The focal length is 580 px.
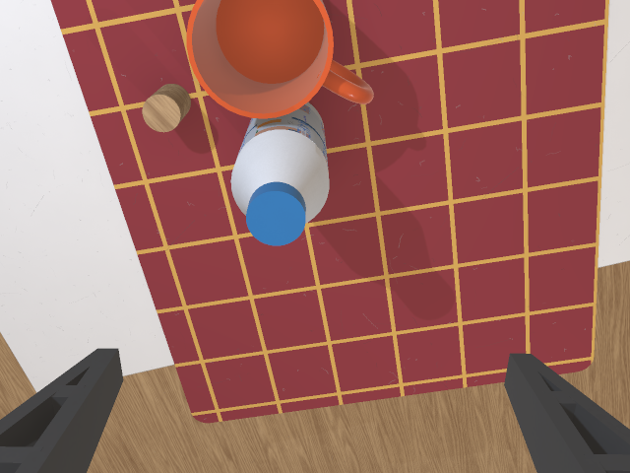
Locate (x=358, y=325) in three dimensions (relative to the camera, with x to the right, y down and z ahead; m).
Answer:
(0.038, 0.078, 0.509)

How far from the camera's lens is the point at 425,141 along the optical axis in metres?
0.439

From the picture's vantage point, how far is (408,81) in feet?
1.376

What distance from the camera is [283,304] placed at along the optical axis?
1.637 ft

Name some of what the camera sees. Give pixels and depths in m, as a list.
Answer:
- cylinder (166, 107): 0.388 m
- mug (267, 55): 0.407 m
- bottle (282, 174): 0.303 m

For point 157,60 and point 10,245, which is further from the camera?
point 10,245

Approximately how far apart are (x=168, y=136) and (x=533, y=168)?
28.0 cm

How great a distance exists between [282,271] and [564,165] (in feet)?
0.783

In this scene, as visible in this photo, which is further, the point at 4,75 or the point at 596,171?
the point at 596,171

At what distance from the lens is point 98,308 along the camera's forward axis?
50.1 centimetres

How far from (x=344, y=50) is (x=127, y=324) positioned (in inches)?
11.64

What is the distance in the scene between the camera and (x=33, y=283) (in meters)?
0.489

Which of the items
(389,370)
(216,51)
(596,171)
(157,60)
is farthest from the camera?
(389,370)

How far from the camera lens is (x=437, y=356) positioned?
20.64 inches

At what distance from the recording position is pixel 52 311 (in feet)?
1.645

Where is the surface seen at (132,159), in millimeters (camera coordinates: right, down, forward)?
(-140, -59, 442)

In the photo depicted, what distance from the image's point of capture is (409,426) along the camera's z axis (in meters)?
1.595

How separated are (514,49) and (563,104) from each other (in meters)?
0.057
